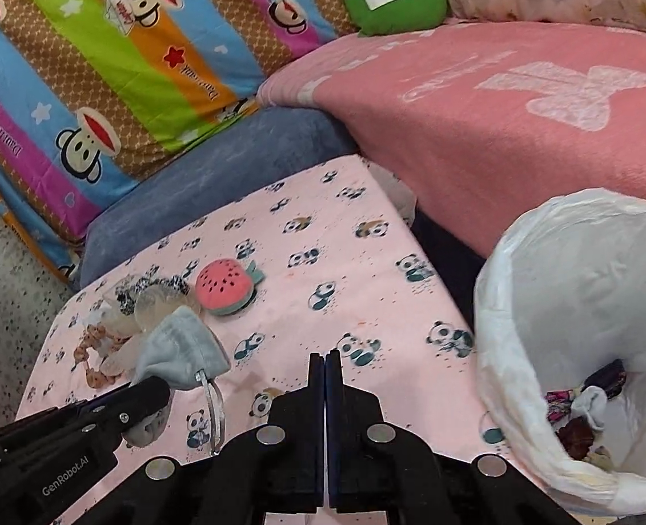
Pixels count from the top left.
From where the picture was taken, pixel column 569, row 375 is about thirty-five centimetres away.
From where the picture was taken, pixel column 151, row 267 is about fifty-one centimetres away.
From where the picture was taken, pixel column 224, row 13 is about eighty-five centimetres away.
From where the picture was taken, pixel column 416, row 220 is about sixty-eight centimetres away.
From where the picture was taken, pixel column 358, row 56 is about eighty-six centimetres away.
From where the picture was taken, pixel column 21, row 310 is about sixty-nine centimetres away.
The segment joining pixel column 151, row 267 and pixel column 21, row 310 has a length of fifty-nine centimetres.
